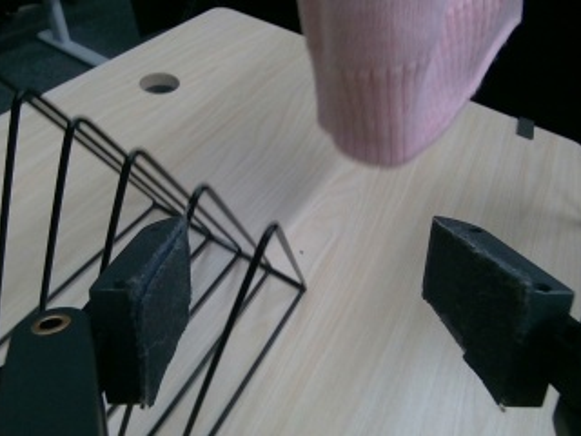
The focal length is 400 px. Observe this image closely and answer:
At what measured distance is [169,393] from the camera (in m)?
0.264

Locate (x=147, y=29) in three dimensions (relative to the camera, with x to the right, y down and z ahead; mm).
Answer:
(-612, -806, 1659)

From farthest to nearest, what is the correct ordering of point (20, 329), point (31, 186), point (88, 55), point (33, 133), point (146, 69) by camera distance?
point (88, 55), point (146, 69), point (33, 133), point (31, 186), point (20, 329)

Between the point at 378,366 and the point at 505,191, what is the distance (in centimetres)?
27.6

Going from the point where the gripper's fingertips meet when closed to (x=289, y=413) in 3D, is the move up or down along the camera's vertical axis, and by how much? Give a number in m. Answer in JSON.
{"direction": "down", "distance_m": 0.126}

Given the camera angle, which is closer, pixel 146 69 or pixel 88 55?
pixel 146 69

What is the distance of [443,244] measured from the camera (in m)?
0.093

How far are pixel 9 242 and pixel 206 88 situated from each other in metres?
0.292

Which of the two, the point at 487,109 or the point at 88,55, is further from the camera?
the point at 88,55

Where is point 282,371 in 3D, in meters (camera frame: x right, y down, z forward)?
(-0.006, 0.112, 0.286)

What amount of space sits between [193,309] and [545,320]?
0.268 meters

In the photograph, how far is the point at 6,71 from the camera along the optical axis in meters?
1.554

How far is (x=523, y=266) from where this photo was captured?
7.5cm

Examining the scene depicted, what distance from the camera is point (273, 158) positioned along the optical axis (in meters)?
0.432

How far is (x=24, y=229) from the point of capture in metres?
0.328

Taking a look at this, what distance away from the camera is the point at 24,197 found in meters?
0.350

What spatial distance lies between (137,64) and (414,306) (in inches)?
17.84

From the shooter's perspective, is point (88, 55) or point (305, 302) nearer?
point (305, 302)

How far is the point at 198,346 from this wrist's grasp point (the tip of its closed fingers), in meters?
0.208

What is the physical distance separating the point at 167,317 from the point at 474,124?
1.811 ft

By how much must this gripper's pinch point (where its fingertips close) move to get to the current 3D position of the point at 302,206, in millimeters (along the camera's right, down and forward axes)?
(6, -19, 280)

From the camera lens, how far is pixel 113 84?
481mm

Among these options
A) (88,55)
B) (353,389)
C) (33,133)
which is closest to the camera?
(353,389)

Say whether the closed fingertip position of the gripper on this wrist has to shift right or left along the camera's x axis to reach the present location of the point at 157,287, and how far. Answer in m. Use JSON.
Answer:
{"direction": "left", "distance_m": 0.030}

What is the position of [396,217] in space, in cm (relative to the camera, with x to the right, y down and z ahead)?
(10.7, -0.1, 40.4)

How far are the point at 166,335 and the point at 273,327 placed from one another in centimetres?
23.6

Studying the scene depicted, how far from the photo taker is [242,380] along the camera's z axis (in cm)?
27.8
